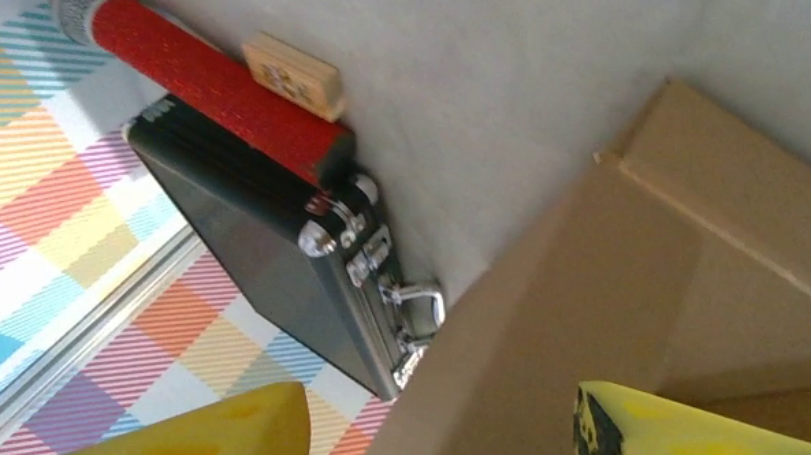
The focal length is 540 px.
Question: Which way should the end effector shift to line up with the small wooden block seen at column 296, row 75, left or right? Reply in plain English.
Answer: With respect to the fingers, the small wooden block seen at column 296, row 75 is located on the left.

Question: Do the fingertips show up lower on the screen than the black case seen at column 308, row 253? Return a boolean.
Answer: True.

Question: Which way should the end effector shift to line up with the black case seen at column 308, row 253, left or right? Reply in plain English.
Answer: With respect to the fingers, the black case seen at column 308, row 253 is located on the left.

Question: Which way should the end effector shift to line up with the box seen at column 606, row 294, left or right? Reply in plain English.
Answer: With respect to the fingers, the box seen at column 606, row 294 is located on the right.

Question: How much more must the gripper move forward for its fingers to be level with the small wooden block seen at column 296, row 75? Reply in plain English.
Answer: The approach depth from the fingertips to the small wooden block seen at column 296, row 75 is about 22.1 cm.

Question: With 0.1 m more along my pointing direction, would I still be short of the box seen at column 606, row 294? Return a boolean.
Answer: false

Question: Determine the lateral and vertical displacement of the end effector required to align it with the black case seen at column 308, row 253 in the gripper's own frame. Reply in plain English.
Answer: The alignment correction needed for the black case seen at column 308, row 253 in the gripper's frame is 7.6 cm left and 9.5 cm down.

